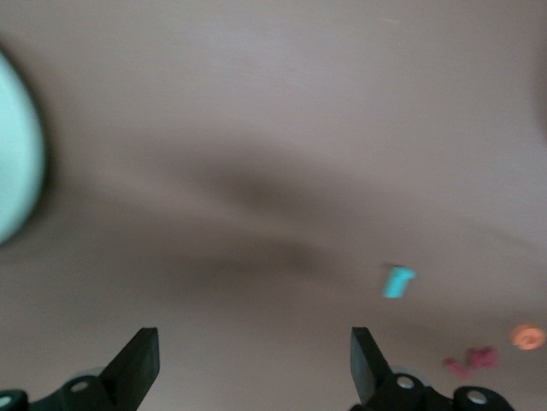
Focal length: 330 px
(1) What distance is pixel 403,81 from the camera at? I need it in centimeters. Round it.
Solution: 26
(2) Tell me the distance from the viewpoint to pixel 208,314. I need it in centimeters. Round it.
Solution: 31
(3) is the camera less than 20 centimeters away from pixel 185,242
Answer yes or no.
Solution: no
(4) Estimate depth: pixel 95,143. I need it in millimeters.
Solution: 266
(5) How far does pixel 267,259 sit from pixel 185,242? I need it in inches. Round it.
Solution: 3
